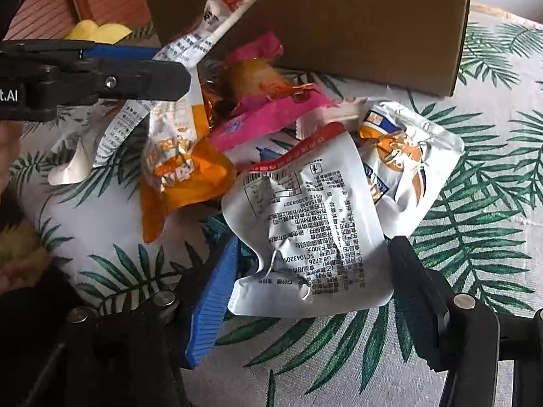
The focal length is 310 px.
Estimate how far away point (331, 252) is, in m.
0.106
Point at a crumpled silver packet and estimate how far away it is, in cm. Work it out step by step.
Pixel: (312, 223)
Edge pixels: (232, 231), (377, 215)
Span in pixels = sqrt((377 - 232)^2 + (231 - 215)^2) = 146 px
Physical span ≈ 5.5 cm
Depth = focal length * physical span / span in pixels = 310 * 5.5 / 146 = 11.7 cm
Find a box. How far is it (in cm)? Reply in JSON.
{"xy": [352, 2], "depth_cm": 18.9}
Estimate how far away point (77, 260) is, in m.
0.135
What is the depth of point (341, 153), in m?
0.115
